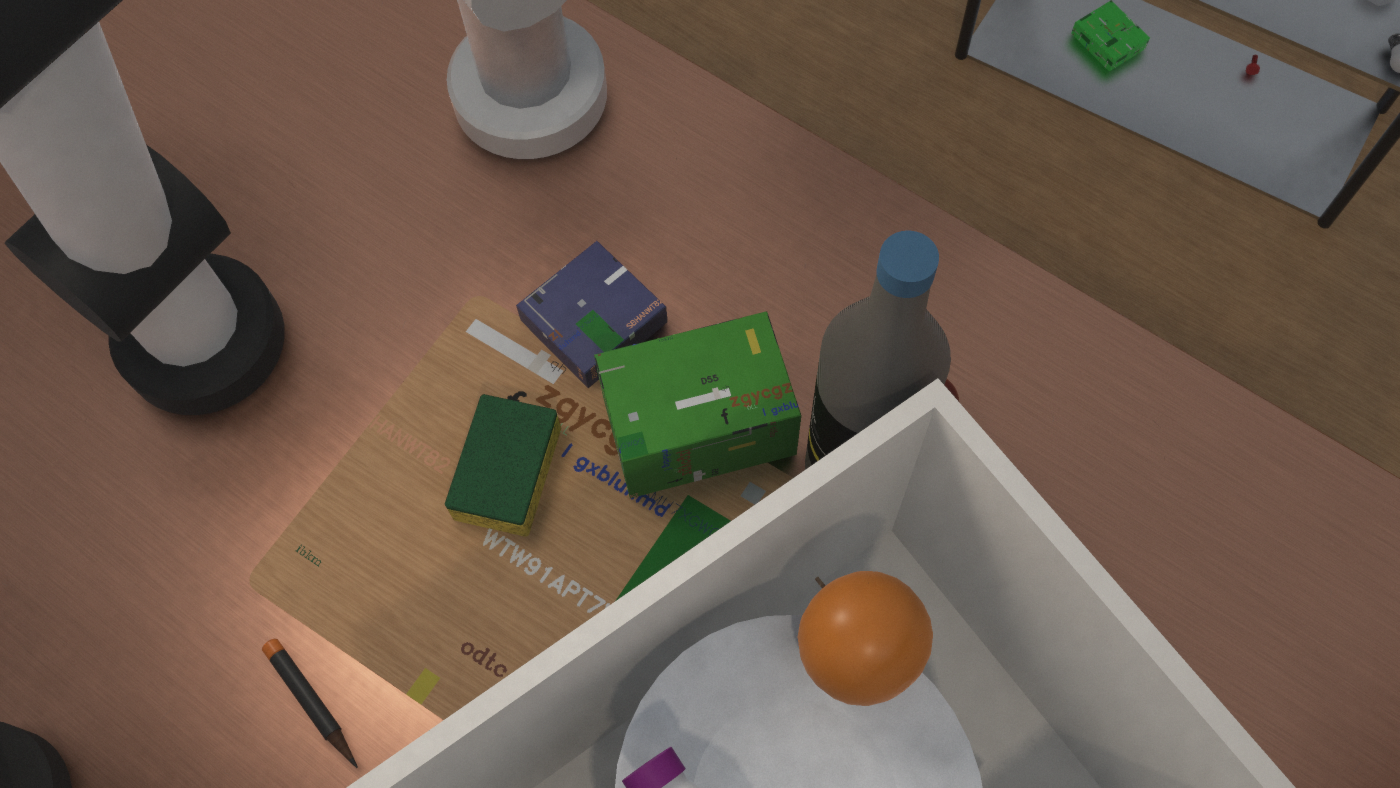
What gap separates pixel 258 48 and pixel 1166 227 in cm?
129.2

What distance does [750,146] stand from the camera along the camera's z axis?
1.071 metres

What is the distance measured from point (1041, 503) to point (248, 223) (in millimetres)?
660

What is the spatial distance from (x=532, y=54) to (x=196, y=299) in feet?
0.976

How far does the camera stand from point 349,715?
0.895m

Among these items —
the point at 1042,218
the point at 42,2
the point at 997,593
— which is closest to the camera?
the point at 42,2

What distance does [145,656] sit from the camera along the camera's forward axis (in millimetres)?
914

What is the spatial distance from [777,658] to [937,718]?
9.6 cm

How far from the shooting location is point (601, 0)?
2088mm

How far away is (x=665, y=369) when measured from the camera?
911 mm

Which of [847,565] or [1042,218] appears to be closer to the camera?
[847,565]

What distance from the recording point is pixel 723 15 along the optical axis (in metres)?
2.071

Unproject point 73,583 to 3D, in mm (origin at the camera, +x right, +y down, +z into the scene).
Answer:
(-435, 132, 936)

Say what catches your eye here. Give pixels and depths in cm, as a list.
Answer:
- sponge [503,465]: 93.0 cm
- bottle [879,347]: 74.1 cm

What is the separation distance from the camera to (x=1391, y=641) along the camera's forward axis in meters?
0.900

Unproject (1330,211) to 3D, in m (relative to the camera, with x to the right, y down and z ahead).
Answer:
(0.872, -0.253, 1.863)

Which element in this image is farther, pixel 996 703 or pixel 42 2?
pixel 996 703

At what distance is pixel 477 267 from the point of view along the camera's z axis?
1031 mm
